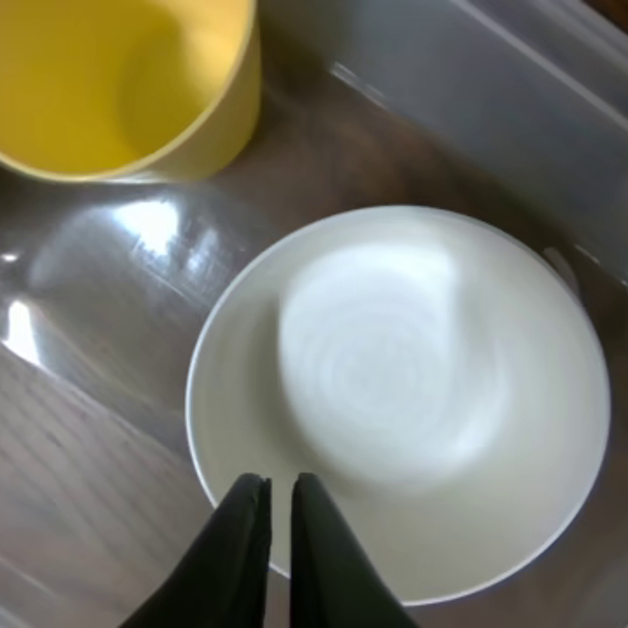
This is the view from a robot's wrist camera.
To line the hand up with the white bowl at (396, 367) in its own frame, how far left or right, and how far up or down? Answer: Right by 4.7 centimeters and down by 3.9 centimeters.
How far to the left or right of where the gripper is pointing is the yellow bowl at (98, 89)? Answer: Left by 6.2 centimeters.
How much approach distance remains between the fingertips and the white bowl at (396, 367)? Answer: Approximately 11.8 centimeters.
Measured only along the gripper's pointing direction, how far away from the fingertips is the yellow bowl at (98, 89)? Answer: Approximately 13.8 centimeters.
